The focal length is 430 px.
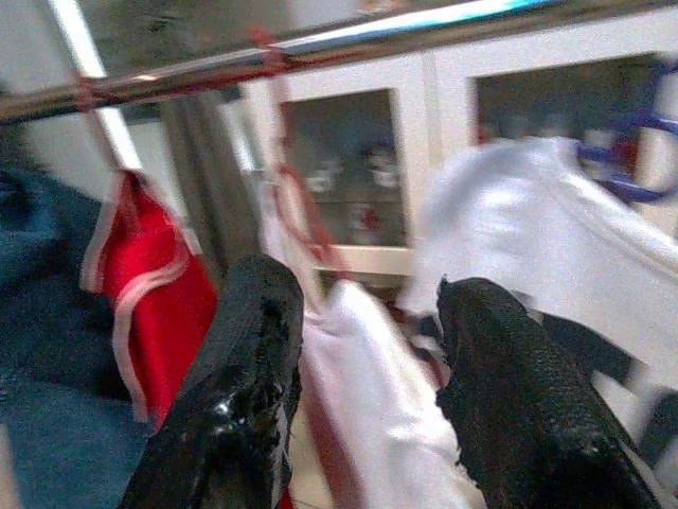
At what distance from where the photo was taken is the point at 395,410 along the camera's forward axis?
19.5 centimetres

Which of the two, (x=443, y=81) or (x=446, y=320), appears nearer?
(x=446, y=320)

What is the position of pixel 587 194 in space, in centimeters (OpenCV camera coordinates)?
(13.5, -3.0, 23.2)

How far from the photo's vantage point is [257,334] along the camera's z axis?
2.72 inches

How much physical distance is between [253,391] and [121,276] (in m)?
0.258

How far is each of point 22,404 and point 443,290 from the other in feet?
1.124

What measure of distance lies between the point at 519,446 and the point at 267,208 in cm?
33.0

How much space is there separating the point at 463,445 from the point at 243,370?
0.164 feet

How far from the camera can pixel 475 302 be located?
8.6 centimetres

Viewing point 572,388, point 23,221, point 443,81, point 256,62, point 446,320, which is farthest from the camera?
point 443,81

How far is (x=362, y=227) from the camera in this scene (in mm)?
1042

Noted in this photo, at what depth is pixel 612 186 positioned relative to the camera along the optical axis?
0.234m

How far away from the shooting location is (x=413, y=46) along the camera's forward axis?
220 millimetres

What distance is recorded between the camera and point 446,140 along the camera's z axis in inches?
29.72

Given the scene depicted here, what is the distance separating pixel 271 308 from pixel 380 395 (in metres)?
0.148

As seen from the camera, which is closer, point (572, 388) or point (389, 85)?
point (572, 388)

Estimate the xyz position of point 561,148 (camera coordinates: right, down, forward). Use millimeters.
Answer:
(131, -59, 250)

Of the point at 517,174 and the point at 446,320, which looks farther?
the point at 517,174

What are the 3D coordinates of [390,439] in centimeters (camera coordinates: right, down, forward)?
(2.4, 8.9, 20.1)

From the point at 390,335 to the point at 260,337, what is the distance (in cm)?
15.2

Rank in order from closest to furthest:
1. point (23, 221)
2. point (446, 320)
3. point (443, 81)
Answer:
point (446, 320) → point (23, 221) → point (443, 81)

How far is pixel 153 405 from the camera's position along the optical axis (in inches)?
11.36

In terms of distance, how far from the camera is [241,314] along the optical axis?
7.5 centimetres
